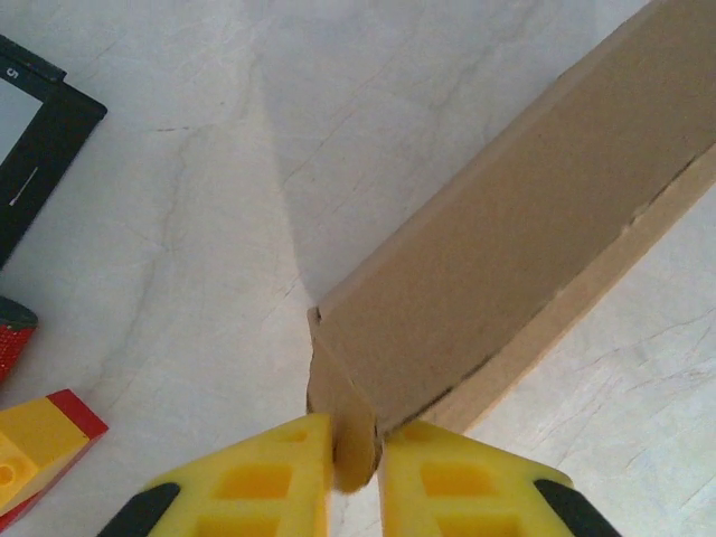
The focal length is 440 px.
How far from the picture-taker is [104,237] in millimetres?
242

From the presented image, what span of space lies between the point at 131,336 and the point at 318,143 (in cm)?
14.9

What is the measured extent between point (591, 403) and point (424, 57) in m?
0.223

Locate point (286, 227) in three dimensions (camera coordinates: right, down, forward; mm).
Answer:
(-36, -24, 247)

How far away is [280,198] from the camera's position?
9.78 inches

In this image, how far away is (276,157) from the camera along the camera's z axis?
25.0 cm

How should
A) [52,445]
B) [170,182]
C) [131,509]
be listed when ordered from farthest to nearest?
[170,182]
[52,445]
[131,509]

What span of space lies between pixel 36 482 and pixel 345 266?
17.4cm

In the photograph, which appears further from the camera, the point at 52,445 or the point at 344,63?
the point at 344,63

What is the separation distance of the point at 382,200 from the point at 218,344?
0.398 feet

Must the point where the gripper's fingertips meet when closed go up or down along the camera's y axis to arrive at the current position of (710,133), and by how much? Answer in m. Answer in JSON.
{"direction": "up", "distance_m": 0.061}

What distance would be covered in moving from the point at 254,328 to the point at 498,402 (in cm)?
14.1

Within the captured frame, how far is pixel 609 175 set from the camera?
0.086 metres

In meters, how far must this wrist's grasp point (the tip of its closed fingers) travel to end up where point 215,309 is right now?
0.168

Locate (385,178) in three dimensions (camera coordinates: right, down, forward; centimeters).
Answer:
(1.9, -5.2, 25.2)

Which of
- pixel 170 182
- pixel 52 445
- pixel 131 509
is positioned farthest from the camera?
pixel 170 182

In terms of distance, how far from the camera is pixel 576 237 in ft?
0.268

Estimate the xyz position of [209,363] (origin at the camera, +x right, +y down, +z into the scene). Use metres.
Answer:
(-0.078, 0.051, 0.240)

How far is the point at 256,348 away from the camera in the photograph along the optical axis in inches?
9.53

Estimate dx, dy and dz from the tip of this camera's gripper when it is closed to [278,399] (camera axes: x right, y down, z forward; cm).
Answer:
(-4.1, 3.6, 14.8)

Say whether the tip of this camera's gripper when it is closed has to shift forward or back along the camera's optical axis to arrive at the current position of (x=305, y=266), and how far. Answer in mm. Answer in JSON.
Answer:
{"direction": "forward", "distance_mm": 154}

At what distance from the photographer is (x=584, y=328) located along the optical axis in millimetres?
251

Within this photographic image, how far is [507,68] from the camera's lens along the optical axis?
261 mm

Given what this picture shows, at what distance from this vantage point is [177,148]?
0.811 ft

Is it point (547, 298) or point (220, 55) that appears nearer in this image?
point (547, 298)

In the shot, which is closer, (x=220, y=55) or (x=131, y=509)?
(x=131, y=509)

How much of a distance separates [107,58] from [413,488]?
0.283 meters
